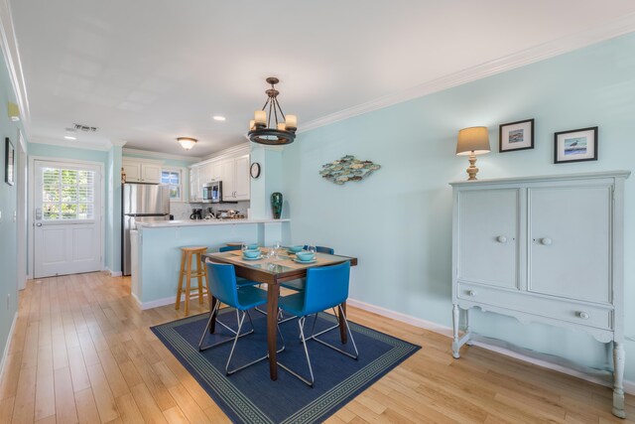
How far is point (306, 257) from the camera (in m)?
2.504
